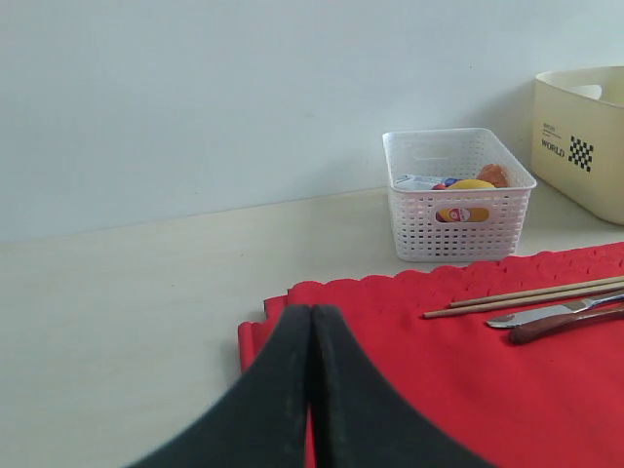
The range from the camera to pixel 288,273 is 53.6 centimetres.
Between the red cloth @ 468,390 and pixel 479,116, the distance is 48.4 centimetres.
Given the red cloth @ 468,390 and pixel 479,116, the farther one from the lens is pixel 479,116.
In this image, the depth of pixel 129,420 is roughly 36.7 centimetres.
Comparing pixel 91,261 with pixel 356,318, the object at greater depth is pixel 91,261.
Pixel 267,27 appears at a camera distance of 60.0 centimetres.
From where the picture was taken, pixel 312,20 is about 60.9 centimetres away.
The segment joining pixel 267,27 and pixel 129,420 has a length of 46.0 centimetres.
